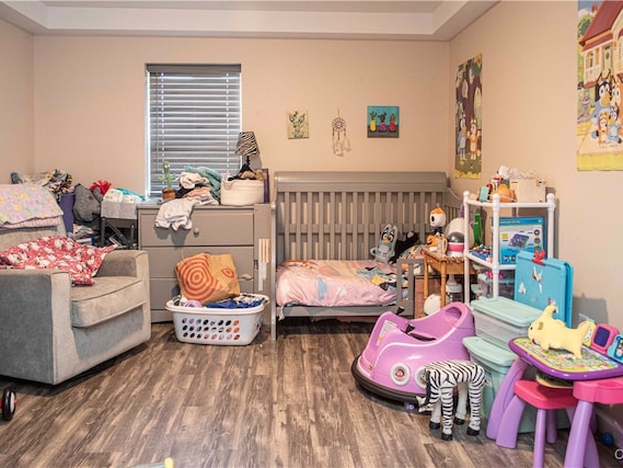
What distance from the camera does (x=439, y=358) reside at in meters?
2.80

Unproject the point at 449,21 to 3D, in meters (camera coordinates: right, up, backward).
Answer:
(0.95, 1.46, -4.22)

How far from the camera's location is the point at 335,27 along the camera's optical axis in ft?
14.9

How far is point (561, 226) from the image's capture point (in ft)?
9.71

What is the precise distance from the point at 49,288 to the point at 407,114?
10.1 ft

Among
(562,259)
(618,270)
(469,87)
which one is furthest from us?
(469,87)

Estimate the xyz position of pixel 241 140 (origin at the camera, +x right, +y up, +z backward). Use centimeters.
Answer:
(-53, 71, -467)

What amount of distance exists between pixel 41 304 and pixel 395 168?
9.65 ft

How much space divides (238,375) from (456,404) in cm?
115

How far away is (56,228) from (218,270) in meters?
1.03

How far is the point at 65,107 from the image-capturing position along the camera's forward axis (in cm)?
474

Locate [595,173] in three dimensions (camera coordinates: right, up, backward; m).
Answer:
(1.22, 0.26, -2.66)

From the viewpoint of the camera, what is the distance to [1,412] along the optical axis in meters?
2.68

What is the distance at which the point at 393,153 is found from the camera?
4.92 m

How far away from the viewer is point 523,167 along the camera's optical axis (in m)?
3.44

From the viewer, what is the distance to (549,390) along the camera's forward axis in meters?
2.23

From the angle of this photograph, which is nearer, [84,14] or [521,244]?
[521,244]

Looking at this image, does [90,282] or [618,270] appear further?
[90,282]

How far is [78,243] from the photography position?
3.79m

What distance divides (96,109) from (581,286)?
3.69 meters

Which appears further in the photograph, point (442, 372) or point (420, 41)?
point (420, 41)

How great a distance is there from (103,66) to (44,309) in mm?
2484

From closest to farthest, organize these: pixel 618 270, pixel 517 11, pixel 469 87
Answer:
pixel 618 270
pixel 517 11
pixel 469 87
